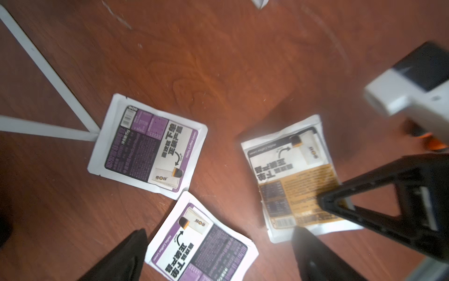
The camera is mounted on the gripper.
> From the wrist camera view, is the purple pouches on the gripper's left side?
yes
